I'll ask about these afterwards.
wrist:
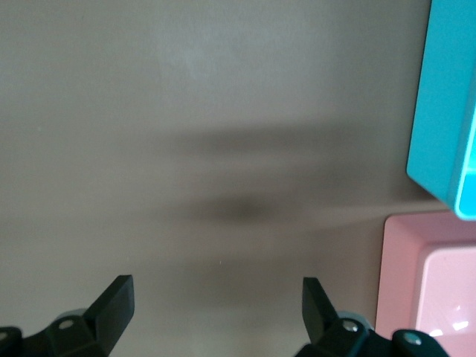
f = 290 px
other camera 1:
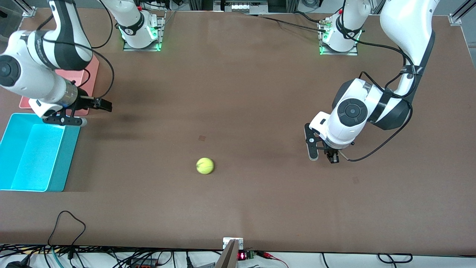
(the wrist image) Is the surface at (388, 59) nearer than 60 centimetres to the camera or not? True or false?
True.
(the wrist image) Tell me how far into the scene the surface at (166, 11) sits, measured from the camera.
About 29.9 centimetres from the camera.
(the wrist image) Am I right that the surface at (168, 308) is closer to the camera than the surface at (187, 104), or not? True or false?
False.
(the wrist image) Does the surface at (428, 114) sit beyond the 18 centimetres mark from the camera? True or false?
True.
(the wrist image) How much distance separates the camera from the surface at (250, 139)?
33.9 centimetres or so.
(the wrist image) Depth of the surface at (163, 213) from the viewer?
Approximately 36.7 centimetres.
